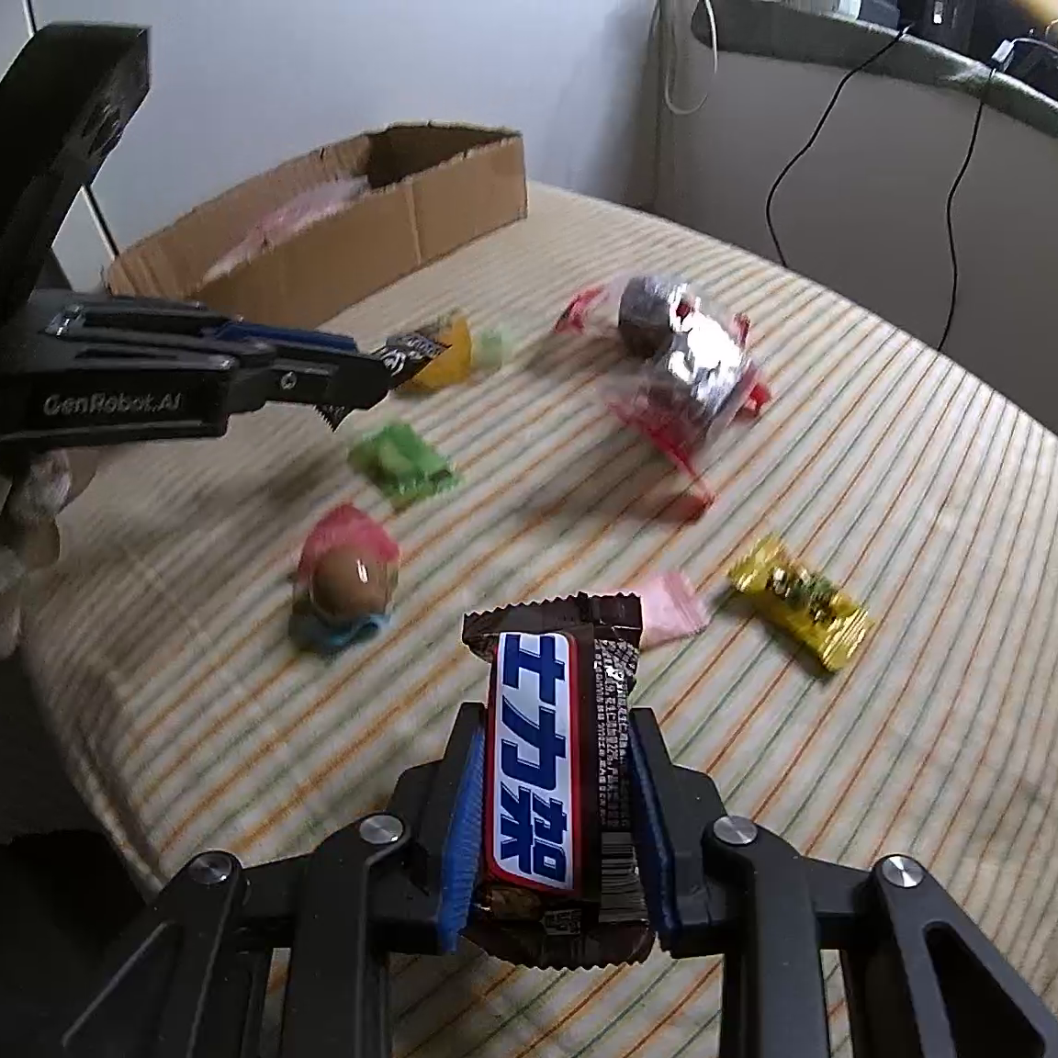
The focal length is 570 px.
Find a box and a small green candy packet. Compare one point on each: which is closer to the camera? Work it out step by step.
Box: at (444, 184), depth ≈ 25.9 cm
Small green candy packet: at (394, 457), depth ≈ 20.1 cm
Compare the depths: 20.1 < 25.9
Closer: small green candy packet
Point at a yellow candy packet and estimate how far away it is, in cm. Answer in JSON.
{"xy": [797, 599], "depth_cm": 16.2}
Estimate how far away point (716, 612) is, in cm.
17.0
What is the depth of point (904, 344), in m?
0.242
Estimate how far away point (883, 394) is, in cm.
22.2
